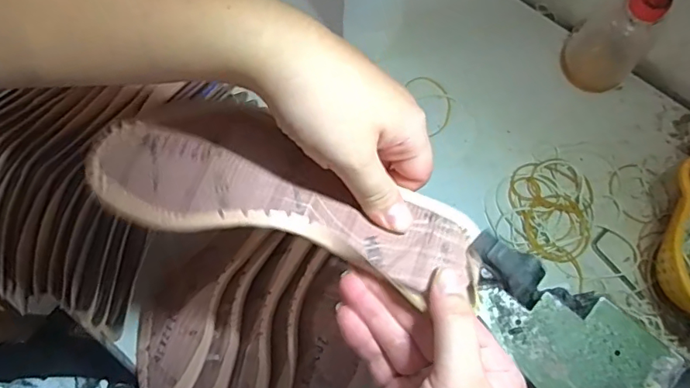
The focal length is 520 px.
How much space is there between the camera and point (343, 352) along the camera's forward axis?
405 millimetres

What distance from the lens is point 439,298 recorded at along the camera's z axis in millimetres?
259

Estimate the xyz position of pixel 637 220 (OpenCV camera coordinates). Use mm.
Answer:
(273, 25, 481)

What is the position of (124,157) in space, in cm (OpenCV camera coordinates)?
(-12.6, -2.1, 29.4)

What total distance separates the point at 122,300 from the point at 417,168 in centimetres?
28.7

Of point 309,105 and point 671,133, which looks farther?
point 671,133

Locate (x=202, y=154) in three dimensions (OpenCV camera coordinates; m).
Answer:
(-0.077, -0.022, 0.279)

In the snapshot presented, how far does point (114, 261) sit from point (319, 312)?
0.177 m

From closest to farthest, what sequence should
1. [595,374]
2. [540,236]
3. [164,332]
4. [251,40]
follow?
[251,40] → [595,374] → [164,332] → [540,236]

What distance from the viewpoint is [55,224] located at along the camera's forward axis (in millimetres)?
432

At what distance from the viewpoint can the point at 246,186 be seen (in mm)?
271

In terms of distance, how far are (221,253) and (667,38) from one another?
1.468 ft

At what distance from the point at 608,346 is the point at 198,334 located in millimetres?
293

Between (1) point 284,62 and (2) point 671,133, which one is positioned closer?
(1) point 284,62

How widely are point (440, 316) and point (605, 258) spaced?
288 mm

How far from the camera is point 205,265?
446 mm

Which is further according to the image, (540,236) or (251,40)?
(540,236)

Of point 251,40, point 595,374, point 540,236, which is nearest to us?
point 251,40

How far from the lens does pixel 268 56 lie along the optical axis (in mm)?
228

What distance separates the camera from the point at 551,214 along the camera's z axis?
47.9 centimetres

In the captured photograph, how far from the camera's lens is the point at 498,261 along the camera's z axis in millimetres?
275

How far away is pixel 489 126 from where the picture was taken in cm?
50.9

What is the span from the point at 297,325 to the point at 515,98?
1.012ft
